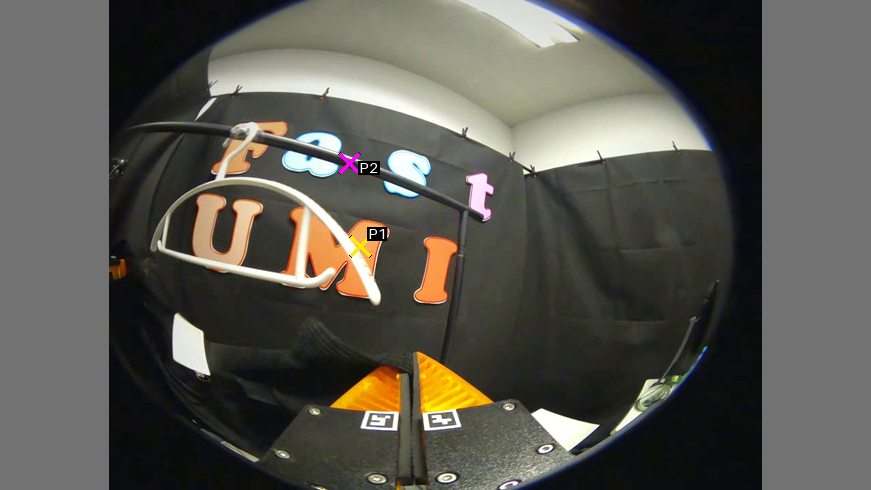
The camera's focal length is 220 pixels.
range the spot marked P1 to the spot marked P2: 0.548 m.
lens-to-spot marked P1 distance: 0.771 m.
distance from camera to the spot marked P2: 0.265 m.
